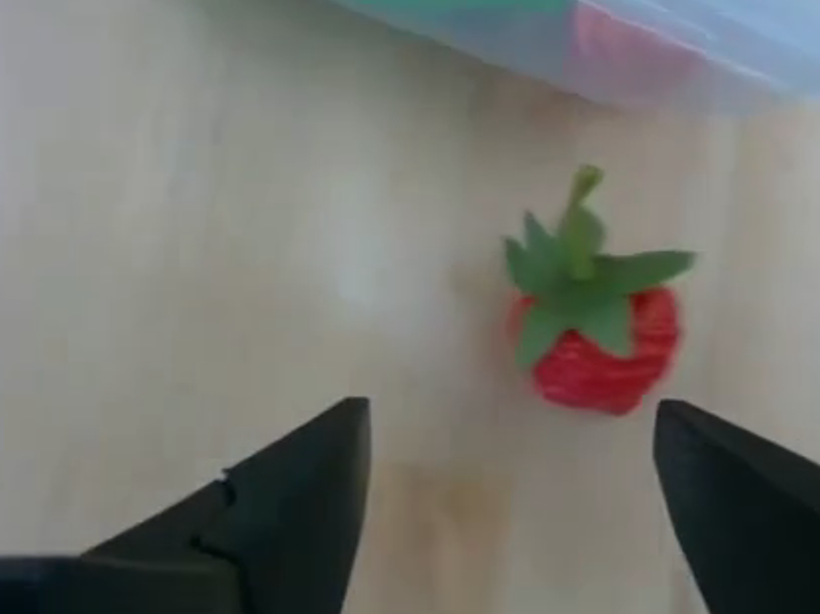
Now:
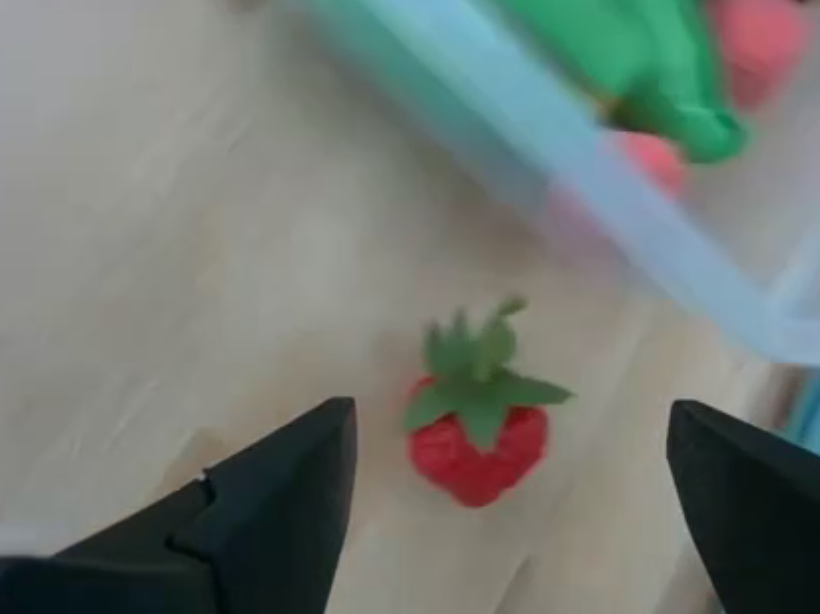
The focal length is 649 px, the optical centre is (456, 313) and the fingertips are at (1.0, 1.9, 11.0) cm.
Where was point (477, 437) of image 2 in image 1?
[607, 341]
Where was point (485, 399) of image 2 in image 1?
[600, 298]
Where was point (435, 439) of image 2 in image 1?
[561, 360]
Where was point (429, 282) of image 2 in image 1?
[479, 191]
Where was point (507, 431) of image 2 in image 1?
[638, 322]
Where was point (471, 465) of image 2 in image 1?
[607, 373]
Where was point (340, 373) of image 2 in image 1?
[427, 328]
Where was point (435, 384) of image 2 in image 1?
[537, 302]
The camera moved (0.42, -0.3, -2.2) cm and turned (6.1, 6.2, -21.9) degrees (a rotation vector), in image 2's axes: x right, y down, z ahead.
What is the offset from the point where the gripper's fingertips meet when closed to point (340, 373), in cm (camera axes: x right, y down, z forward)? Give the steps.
Match in image 1: (427, 328)
Lens distortion: small
Without the rotation = (427, 328) rotated by (-6.1, -6.2, 21.9) degrees = (340, 371)
Shift in y = 371 - 373 = -2 px, too small to triangulate
Estimated depth ≈ 17.3 cm
Right of the camera = (x - centre x) * depth / focal length = (340 - 456) * 17.3 / 649 = -3.1 cm
Down from the camera = (y - centre y) * depth / focal length = (373 - 313) * 17.3 / 649 = 1.6 cm
Offset = (right, down, depth) - fingertips = (-3.1, 1.6, 17.3) - (1.0, 1.9, 11.0) = (-4.1, -0.3, 6.3) cm
Would closing now pinch that exact spot? no
